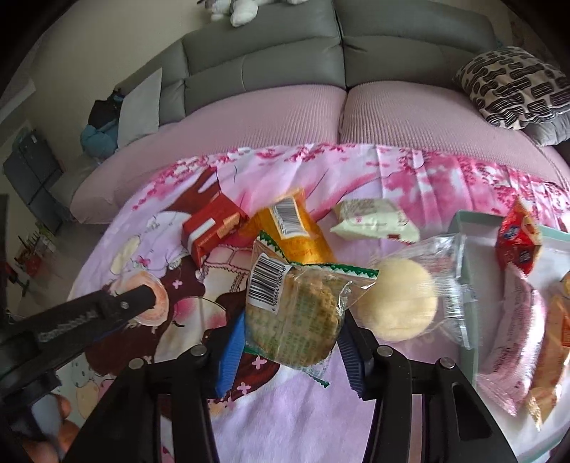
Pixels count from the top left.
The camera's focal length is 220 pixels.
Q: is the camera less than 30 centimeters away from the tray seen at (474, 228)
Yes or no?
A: Yes.
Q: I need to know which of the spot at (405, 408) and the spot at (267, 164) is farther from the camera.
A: spot at (267, 164)
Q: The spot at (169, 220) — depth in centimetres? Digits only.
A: 26.3
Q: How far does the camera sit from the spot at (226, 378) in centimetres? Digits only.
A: 7.1
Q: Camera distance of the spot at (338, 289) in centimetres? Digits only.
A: 10.3
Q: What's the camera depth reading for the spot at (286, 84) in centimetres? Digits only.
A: 67.5
